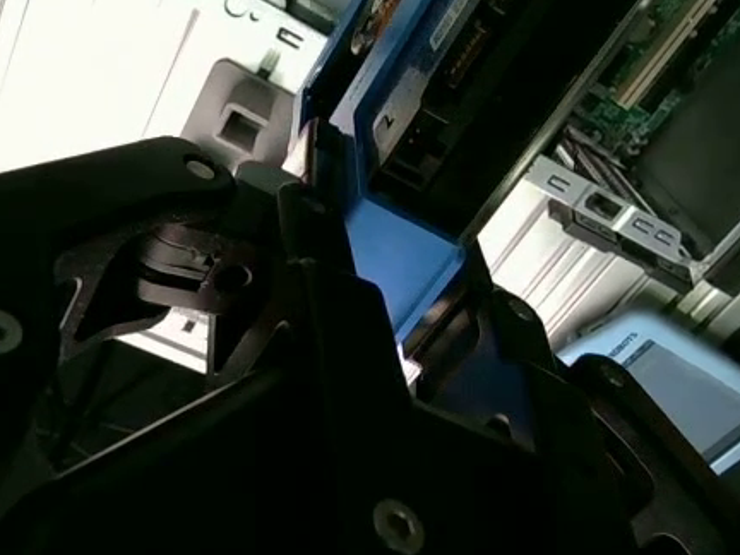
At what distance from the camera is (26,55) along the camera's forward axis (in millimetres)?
454

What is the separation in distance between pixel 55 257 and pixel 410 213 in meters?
0.076

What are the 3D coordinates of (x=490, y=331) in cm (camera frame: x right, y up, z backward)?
(2.1, -0.9, -12.2)

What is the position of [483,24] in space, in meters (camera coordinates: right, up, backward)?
(0.022, 0.048, -0.128)

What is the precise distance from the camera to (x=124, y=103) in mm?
477

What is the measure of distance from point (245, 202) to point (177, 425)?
50mm

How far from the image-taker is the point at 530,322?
0.424 ft

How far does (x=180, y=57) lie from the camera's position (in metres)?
0.461

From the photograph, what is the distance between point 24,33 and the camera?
44.5 centimetres

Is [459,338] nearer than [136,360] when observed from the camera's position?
Yes

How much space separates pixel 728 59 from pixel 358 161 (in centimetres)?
40.7

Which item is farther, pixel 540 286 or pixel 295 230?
pixel 540 286

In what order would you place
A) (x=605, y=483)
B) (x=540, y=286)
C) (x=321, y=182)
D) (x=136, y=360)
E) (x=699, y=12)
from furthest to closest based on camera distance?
1. (x=136, y=360)
2. (x=540, y=286)
3. (x=699, y=12)
4. (x=321, y=182)
5. (x=605, y=483)

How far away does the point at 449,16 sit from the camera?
13.6 cm

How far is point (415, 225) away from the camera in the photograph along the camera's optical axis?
136mm

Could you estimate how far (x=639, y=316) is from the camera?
567 mm

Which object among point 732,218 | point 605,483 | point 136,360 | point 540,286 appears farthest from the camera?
point 136,360

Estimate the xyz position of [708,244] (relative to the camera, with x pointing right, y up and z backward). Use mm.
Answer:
(185, 19, -379)

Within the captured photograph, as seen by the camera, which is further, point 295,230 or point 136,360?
point 136,360

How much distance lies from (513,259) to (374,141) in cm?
43.7

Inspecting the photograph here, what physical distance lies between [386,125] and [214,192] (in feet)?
0.173

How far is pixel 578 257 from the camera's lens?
1.872 feet

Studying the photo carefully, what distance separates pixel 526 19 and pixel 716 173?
13.25 inches
